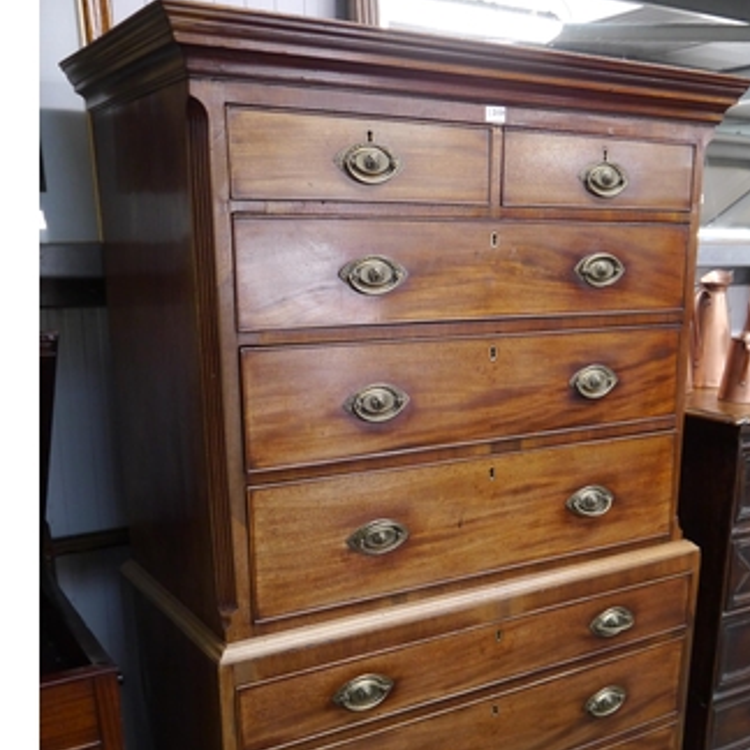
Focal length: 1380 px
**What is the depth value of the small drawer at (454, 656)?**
roughly 2.45 m

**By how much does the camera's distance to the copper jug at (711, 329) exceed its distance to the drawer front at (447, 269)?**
roughly 0.92 m

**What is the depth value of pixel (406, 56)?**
roughly 2.14 m

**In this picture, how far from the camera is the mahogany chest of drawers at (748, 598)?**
roughly 2.98 m

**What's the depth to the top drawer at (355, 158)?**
roughly 2.15 m

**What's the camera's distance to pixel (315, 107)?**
roughly 2.11 m

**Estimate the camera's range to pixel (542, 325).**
roughly 2.40 m

